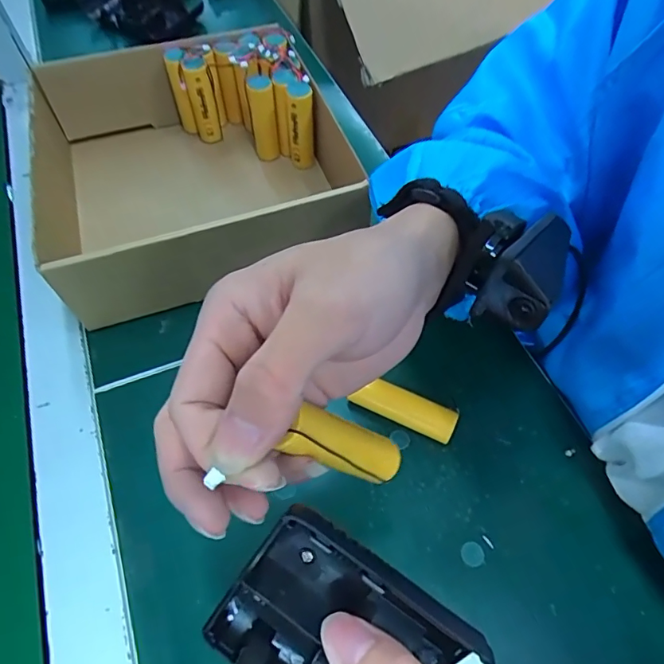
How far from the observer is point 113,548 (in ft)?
0.924

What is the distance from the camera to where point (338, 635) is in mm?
160

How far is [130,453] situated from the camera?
0.314 metres

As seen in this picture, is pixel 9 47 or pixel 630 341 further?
pixel 9 47

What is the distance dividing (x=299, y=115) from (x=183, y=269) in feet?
0.582

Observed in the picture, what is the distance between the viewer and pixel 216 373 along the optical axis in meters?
0.160

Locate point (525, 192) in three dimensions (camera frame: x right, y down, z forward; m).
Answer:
(0.102, -0.074, 0.253)

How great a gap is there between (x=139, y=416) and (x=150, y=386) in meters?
0.023

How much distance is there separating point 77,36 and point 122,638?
69.1cm

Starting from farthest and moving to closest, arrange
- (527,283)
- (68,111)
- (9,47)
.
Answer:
(9,47) → (68,111) → (527,283)

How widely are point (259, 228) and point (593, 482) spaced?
27.0 cm

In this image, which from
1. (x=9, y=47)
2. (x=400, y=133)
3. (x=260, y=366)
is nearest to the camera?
(x=260, y=366)

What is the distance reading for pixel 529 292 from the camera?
0.190m

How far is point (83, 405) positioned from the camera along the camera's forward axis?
32.7 centimetres

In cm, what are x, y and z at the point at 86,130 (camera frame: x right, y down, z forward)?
(-23.9, -19.6, 46.8)

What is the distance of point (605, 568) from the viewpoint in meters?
0.275

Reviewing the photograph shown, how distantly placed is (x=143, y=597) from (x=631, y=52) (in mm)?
369

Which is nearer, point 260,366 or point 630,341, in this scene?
point 260,366

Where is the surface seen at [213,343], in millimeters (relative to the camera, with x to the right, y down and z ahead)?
(-39, 4, 159)

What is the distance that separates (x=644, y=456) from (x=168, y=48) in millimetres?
480

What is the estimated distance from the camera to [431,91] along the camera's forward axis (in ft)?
2.405

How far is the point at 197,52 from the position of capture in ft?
1.385

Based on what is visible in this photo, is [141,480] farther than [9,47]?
No
